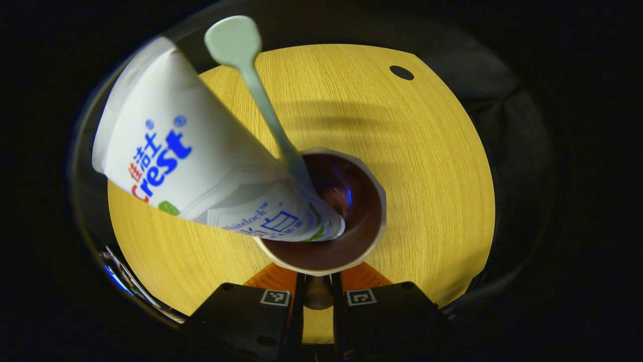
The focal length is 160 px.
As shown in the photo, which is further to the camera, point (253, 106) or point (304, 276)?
point (253, 106)

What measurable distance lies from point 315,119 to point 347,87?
0.309ft

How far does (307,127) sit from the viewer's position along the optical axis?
20.5 cm

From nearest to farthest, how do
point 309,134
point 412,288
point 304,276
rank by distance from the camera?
point 412,288 < point 304,276 < point 309,134

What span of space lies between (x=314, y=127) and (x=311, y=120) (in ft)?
0.047

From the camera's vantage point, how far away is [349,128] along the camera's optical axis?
0.684ft

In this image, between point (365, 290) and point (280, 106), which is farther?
point (280, 106)

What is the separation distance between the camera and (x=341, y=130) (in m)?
0.207

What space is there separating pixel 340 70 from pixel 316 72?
1.82 inches

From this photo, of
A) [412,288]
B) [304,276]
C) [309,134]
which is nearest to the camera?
[412,288]

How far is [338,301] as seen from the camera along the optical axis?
5.6 cm

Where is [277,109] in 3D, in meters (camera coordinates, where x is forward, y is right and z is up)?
(0.207, -0.065, 0.123)

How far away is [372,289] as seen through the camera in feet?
0.200

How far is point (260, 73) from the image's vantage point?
0.210 m

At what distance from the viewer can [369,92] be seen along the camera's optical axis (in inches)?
8.56

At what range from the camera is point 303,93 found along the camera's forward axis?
0.211m

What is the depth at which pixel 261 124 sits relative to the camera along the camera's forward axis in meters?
0.202

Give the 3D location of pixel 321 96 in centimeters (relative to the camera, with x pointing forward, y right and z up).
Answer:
(21.2, 0.1, 14.9)

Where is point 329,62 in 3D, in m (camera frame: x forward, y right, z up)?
(0.217, 0.016, 0.258)

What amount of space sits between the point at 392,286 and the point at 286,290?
0.057 meters

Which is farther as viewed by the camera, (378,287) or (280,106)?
(280,106)

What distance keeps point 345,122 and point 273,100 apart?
119 millimetres

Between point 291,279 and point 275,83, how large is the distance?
11.60 inches
